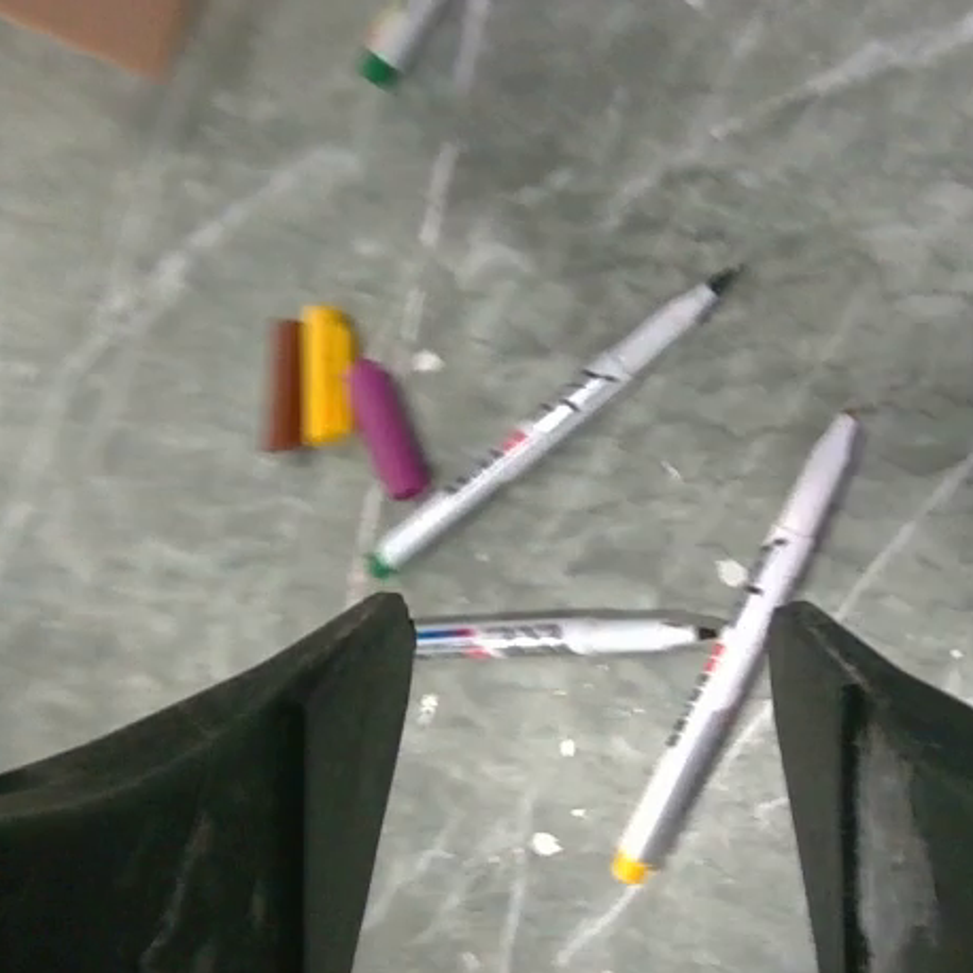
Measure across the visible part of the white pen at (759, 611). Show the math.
Physical size ≈ 13.1 cm
Opposite edges: (627, 883), (853, 419)
Size in pixels = sqrt((853 - 627)^2 + (883 - 419)^2) = 516 px
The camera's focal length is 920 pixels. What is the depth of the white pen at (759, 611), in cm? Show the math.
Distance from the camera = focal length * physical size / size in pixels = 920 * 13.1 / 516 = 23.4 cm
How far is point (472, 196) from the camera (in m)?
0.265
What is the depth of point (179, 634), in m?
0.325
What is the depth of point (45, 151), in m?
0.360
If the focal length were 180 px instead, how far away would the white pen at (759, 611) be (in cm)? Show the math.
Distance from the camera = focal length * physical size / size in pixels = 180 * 13.1 / 516 = 4.6 cm
